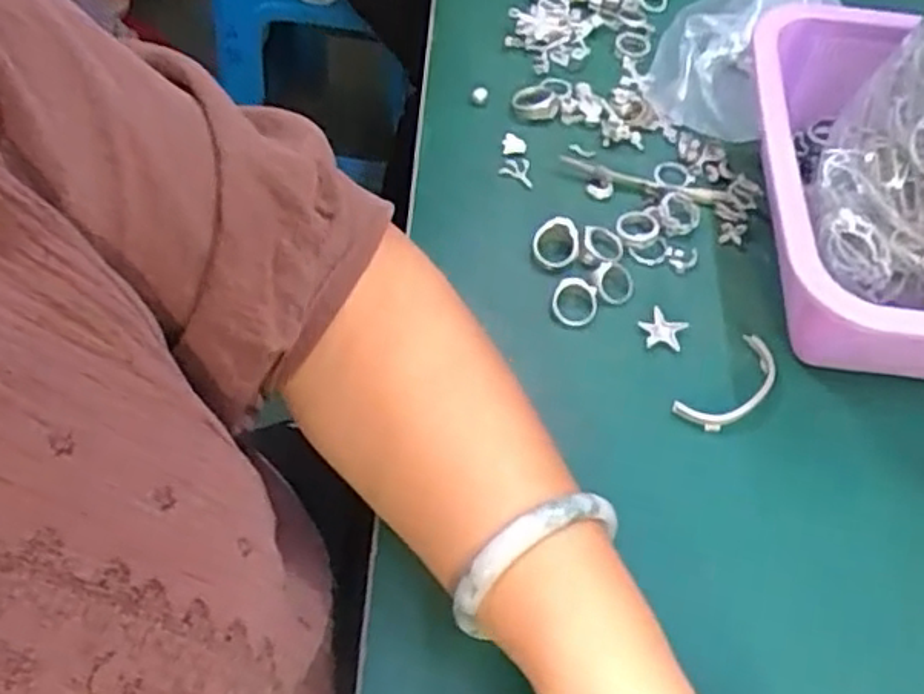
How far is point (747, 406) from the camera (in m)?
0.42
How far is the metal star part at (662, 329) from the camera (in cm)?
44.3
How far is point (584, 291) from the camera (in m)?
0.44
